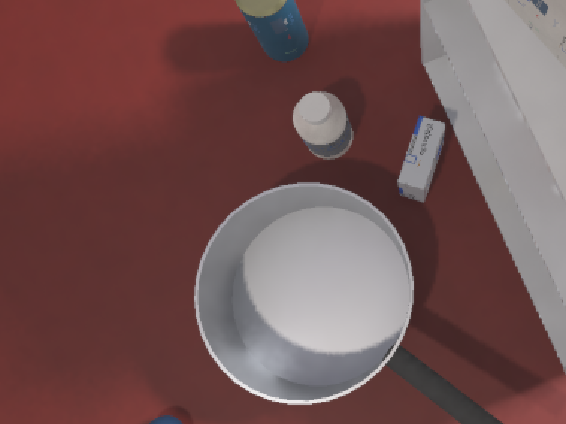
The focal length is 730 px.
Operator: closer one? the spot at (505, 9) / the can at (272, 12)
Reply in plain English.
Robot: The spot at (505, 9).
Operator: Order the box at (421, 159) and the spot at (212, 200) by distance to the camera: which is closest? Reply in plain English.
Robot: The box at (421, 159), I think.
Operator: Quick check: how far is the can at (272, 12) from the box at (421, 159), in cm? Reply in plain English.
Robot: ~20.3 cm
Operator: I want to know how far the spot at (457, 344) is from the camera. (in cm) Reply in plain English.
Robot: Close to 76.1 cm.
Operator: Guess how far the spot at (217, 262) is from the lens. (in cm) Reply in plain English.
Robot: It's about 74.2 cm away.
Operator: Is distance camera to the spot at (335, 203) smaller than 60 cm? Yes or no?
Robot: no
Operator: Guess how far the spot at (306, 253) is from the lens. (in cm) Reply in plain English.
Robot: I'd say 80.1 cm.
